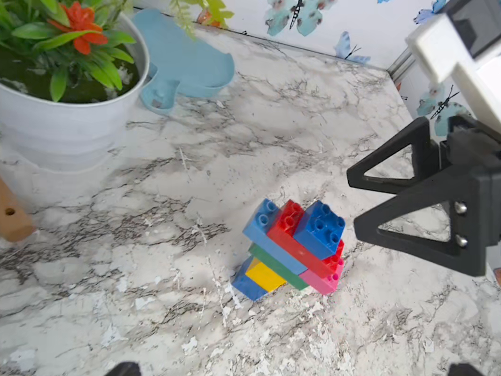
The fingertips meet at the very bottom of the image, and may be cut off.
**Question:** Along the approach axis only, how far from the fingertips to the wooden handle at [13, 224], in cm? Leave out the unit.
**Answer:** 15.5

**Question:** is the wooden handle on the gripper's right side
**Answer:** No

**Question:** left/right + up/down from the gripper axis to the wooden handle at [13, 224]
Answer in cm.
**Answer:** 22.4 left and 4.5 down

